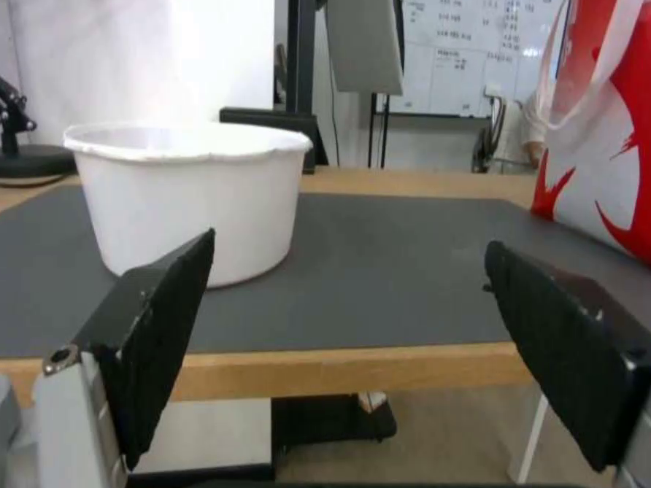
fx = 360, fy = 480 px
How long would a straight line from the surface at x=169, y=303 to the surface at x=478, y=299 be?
30.5 cm
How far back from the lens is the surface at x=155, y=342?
9.1 cm
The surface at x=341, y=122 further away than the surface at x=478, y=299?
yes
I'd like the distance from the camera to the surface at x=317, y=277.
35.6 cm
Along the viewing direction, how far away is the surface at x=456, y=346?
28.1 cm
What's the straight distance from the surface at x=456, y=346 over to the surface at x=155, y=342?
24.4 cm
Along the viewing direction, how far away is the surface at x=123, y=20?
75.0 cm
